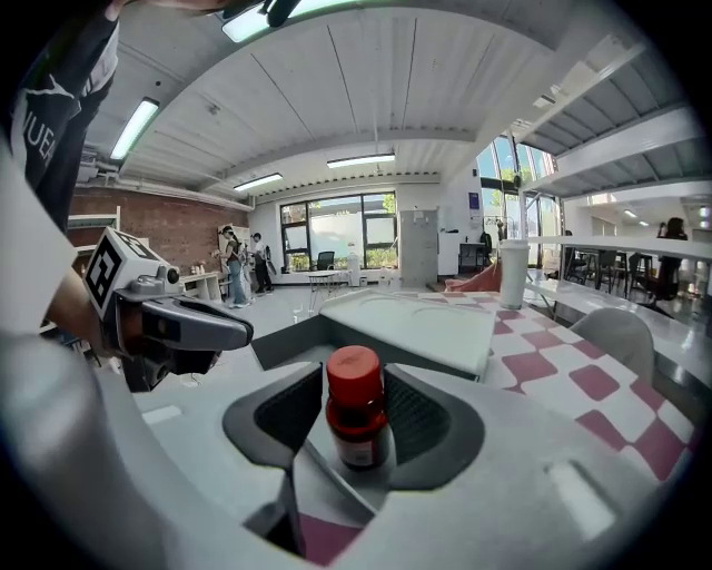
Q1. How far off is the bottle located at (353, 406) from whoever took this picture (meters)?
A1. 0.08 meters.

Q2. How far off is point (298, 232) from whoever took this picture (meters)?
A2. 4.78 meters.

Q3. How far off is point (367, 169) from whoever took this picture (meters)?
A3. 3.61 meters.

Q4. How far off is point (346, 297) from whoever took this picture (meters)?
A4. 0.32 meters.

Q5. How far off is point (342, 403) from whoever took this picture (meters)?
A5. 0.08 meters.

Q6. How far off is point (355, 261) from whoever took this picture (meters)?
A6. 4.23 meters.

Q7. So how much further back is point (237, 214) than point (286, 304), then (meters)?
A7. 1.22 meters.

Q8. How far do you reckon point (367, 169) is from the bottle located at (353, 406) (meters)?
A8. 4.50 meters.

